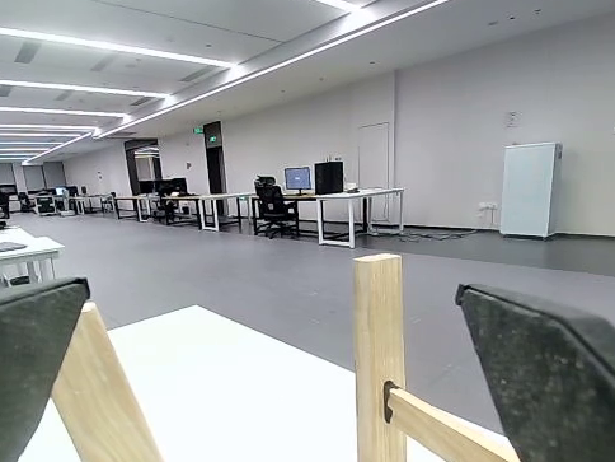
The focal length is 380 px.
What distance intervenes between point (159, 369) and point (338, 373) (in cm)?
29.2

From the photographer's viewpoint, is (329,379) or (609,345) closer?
(609,345)

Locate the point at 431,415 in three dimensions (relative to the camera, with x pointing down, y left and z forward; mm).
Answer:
(120, -80, 248)

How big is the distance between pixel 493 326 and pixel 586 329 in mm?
20

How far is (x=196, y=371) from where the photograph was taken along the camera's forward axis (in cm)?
59.2

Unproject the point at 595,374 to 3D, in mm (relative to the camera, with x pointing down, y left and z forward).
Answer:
(21, -42, 58)

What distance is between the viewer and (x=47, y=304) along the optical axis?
73 millimetres

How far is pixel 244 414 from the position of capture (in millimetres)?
473

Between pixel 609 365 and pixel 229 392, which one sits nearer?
pixel 609 365

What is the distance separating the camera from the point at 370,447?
274 mm

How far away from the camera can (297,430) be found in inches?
17.31

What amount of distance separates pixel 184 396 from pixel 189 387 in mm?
24

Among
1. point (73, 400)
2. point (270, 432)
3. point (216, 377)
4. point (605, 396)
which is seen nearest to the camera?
point (605, 396)

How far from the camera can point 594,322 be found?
0.211 ft

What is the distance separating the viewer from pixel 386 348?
28.6 cm

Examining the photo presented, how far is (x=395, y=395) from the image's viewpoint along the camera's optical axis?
0.892 feet

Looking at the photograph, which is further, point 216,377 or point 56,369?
point 216,377

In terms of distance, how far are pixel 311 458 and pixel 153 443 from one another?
0.248m

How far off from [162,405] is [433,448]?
15.34 inches

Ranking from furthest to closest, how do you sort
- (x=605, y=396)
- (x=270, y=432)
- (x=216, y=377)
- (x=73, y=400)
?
(x=216, y=377), (x=270, y=432), (x=73, y=400), (x=605, y=396)

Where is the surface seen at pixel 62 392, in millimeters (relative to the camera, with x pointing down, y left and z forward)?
(82, 124, 180)

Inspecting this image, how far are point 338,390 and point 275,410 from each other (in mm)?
99

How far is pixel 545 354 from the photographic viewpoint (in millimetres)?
67
